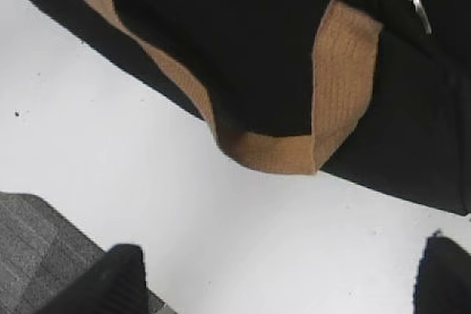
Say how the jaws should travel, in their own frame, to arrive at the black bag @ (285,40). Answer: right by 0.2 in, up by 0.9 in and forward by 6.1 in
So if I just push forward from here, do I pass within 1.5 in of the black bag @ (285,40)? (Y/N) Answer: Y
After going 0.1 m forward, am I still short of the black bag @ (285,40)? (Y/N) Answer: Y
